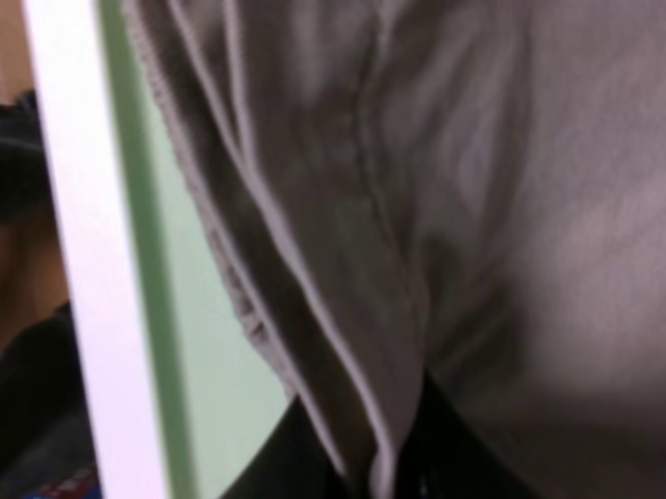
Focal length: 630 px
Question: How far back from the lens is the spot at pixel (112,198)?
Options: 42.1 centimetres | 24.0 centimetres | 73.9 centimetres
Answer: 24.0 centimetres

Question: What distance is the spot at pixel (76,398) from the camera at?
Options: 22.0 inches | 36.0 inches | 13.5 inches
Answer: 36.0 inches

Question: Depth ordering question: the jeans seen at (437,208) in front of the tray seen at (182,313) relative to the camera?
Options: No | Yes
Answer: Yes

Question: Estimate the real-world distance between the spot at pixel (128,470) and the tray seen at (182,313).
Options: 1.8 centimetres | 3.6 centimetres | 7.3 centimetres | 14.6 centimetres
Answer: 7.3 centimetres

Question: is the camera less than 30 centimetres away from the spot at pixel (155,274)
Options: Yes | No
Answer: Yes

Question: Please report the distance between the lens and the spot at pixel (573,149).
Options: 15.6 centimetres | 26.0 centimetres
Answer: 15.6 centimetres

